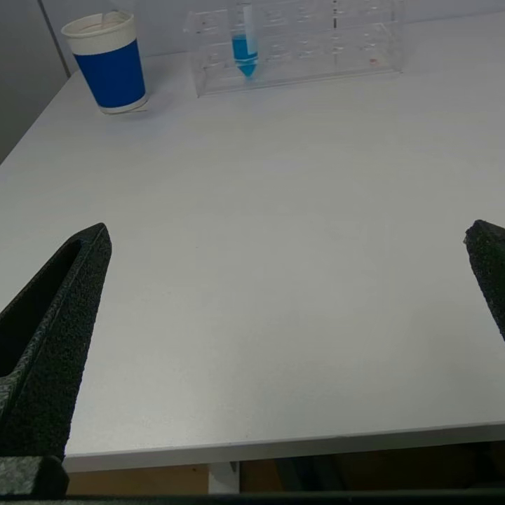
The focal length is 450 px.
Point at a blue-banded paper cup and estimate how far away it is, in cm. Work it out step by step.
Location: (99, 34)
Edge pixels: (80, 68), (139, 58)
Size in the image = sqrt((139 - 80)^2 + (68 - 58)^2) = 60 px
True size: about 6.3 cm
Distance from the camera = focal length * true size / size in the image = 450 * 6.3 / 60 = 47.2 cm
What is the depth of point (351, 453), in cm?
22.7
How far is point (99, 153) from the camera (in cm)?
45.0
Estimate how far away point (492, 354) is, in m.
0.23
